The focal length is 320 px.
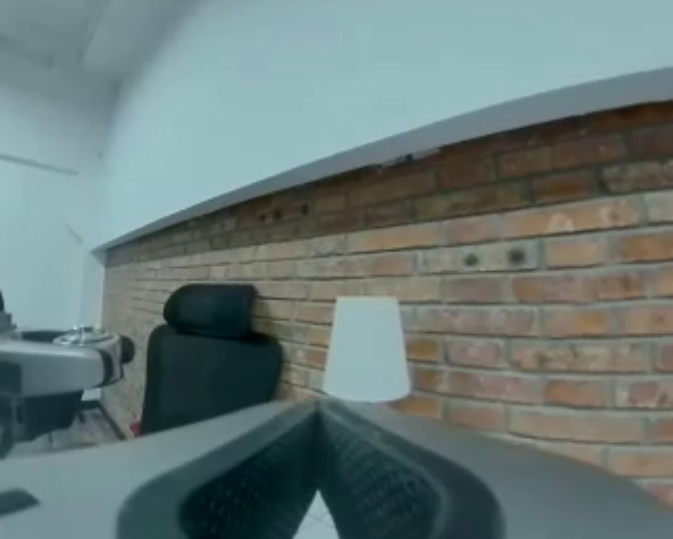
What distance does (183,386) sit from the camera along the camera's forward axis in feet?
3.04

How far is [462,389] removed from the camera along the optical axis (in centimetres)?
57.6

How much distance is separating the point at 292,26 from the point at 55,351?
1.06 m

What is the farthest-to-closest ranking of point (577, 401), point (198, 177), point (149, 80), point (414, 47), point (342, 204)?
1. point (149, 80)
2. point (198, 177)
3. point (342, 204)
4. point (414, 47)
5. point (577, 401)

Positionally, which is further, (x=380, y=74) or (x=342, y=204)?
(x=342, y=204)

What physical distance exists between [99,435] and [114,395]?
1.357 ft

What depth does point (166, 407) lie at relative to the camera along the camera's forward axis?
91.6 cm

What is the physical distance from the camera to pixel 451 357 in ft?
1.96

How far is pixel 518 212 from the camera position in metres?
0.54

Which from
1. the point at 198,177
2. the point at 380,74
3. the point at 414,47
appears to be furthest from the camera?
the point at 198,177

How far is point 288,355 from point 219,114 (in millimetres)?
903

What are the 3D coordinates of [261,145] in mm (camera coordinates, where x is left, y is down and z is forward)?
(214, -353, 845)

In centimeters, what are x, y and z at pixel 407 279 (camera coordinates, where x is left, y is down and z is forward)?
(-15.3, 2.3, 67.4)

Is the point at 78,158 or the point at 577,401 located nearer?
the point at 577,401

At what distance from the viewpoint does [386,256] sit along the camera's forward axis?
714 mm

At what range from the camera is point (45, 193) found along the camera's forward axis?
2.41 m

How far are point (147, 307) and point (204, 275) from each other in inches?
29.25

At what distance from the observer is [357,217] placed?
776 mm

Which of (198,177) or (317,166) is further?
(198,177)

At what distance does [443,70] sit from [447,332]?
1.625ft

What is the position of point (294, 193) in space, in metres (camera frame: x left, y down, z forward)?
(0.127, -0.230, 0.937)

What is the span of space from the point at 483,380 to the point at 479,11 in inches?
26.88

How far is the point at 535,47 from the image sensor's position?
39.2cm
